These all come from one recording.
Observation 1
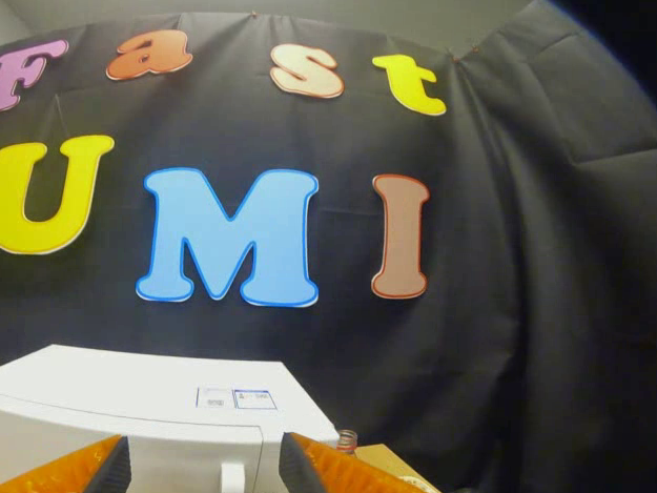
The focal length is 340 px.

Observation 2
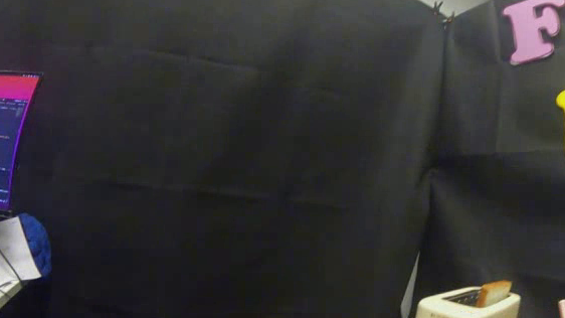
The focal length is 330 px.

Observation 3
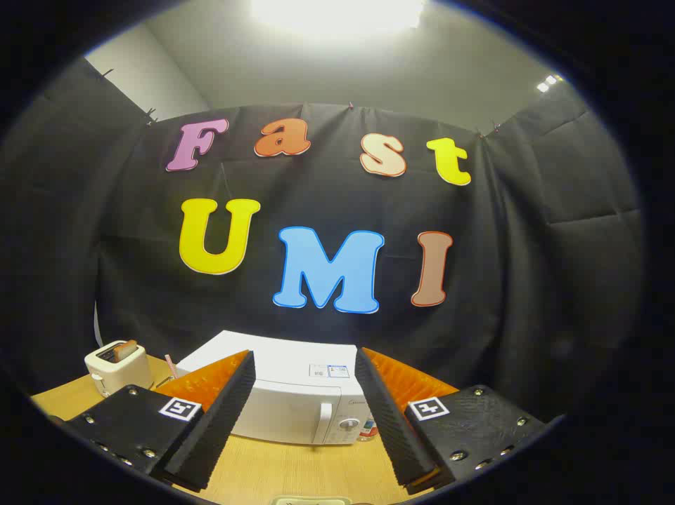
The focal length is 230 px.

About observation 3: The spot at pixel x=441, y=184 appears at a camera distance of 805 mm.
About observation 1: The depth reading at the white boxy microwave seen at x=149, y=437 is 211 mm.
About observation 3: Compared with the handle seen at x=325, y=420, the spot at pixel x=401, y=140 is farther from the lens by 507 mm.
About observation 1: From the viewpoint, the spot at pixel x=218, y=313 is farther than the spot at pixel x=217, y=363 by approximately 110 mm.
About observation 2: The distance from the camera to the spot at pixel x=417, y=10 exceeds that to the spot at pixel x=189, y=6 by 259 mm.
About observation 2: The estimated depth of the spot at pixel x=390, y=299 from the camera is 883 mm.
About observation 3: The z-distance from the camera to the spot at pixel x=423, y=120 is 871 mm.
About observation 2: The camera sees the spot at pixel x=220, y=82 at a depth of 857 mm.
